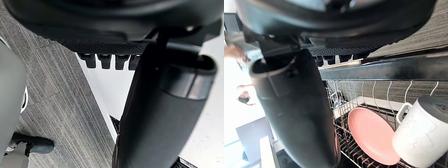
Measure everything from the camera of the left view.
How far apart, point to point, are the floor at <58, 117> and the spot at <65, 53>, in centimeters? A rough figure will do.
Roughly 31 cm.
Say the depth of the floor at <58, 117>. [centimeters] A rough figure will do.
Roughly 57 cm.
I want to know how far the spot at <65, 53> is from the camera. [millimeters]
Roughly 566 mm.
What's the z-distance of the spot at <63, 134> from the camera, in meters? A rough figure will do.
Roughly 0.59 m.
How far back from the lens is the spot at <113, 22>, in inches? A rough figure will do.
Roughly 2 in.
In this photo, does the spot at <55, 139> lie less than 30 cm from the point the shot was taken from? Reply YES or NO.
NO.
